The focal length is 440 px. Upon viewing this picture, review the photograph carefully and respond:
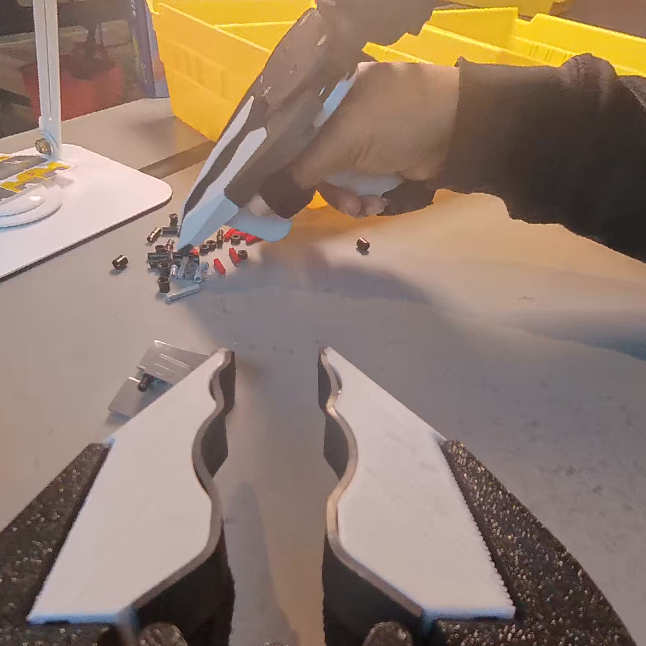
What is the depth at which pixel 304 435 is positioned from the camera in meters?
0.219

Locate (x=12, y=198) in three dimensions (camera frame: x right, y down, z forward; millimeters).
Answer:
(-242, -90, 344)

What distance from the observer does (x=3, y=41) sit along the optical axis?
7.810ft

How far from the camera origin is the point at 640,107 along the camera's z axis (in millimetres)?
267

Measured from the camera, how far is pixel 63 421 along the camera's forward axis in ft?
0.672

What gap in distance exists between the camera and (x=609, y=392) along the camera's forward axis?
27.5cm

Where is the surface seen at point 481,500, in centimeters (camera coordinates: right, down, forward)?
(2.9, 3.4, 7.9)

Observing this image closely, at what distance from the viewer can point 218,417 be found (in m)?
0.099

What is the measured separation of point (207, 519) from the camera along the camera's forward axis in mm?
70

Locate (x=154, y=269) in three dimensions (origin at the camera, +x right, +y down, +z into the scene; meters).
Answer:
(-0.122, -0.032, 0.315)

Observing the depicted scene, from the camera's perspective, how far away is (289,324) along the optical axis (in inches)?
11.32

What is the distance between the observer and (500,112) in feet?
0.885
